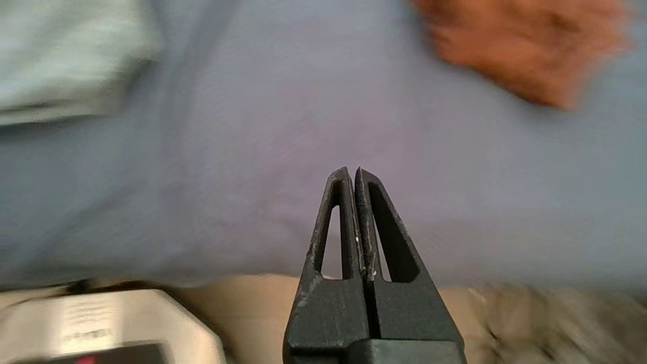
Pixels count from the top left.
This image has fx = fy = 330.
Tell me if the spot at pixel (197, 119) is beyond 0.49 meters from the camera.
No

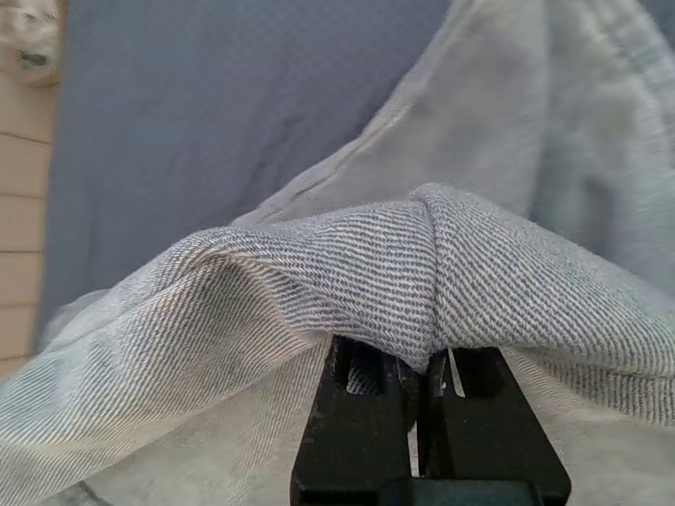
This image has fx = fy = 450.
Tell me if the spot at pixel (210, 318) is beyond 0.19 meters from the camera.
No

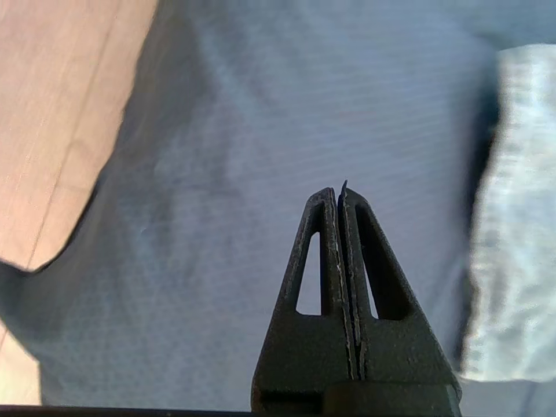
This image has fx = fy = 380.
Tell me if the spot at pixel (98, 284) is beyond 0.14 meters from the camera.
Yes

